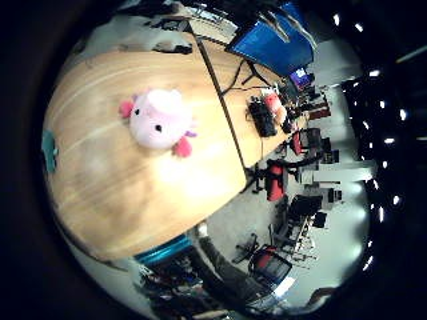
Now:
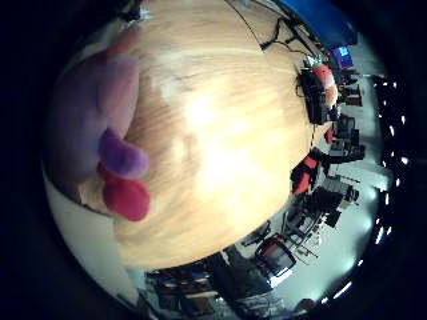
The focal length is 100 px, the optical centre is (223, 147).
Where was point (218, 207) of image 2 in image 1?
[199, 175]
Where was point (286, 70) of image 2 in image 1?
[240, 105]
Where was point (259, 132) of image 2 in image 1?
[217, 140]
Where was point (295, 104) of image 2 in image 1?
[244, 127]
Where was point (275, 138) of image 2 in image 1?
[226, 143]
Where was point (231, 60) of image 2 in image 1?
[204, 109]
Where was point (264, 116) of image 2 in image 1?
[219, 133]
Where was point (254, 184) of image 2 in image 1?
[217, 165]
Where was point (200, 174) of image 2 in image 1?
[191, 155]
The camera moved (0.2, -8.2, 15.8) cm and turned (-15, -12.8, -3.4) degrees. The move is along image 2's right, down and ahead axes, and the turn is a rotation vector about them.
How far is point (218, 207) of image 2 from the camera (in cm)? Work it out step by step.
Same point in image 1: (199, 175)
Lens distortion: too large to triangulate
Depth ≈ 12.8 cm
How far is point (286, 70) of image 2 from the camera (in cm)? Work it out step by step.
Same point in image 1: (240, 105)
Lens distortion: too large to triangulate
Depth ≈ 20.9 cm
